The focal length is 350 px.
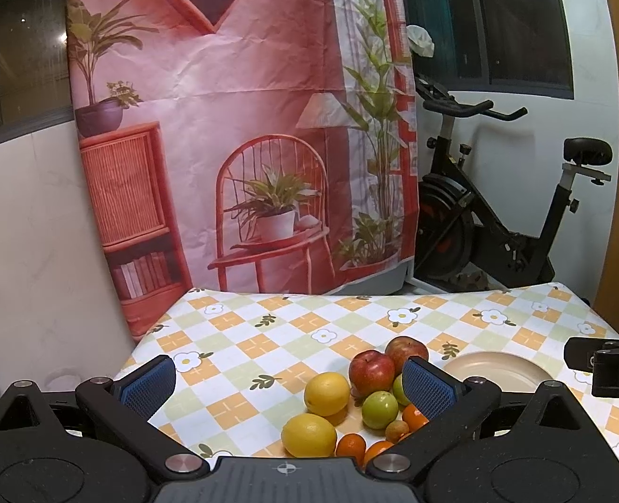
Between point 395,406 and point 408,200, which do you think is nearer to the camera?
point 395,406

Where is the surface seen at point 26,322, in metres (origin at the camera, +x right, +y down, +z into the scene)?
(-0.988, 0.234, 0.928)

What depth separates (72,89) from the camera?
2.157ft

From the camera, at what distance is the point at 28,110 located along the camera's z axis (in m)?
0.861

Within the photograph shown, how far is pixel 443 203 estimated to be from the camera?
1.502 m

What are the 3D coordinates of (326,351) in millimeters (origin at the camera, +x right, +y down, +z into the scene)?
(28, 161, 559)

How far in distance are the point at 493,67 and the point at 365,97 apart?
850 mm

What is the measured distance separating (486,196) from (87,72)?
5.615ft

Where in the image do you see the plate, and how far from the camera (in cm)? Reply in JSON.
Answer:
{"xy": [497, 367], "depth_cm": 45.8}

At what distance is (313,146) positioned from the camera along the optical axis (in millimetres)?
1138

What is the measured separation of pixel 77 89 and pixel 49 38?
1.779 feet

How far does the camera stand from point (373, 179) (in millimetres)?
1344

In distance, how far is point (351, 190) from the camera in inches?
50.89

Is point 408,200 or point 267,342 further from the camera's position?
point 408,200

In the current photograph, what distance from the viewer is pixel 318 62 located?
3.474 feet

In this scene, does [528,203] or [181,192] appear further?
[528,203]

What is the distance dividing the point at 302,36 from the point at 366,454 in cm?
113.5

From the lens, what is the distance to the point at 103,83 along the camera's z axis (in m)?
0.701
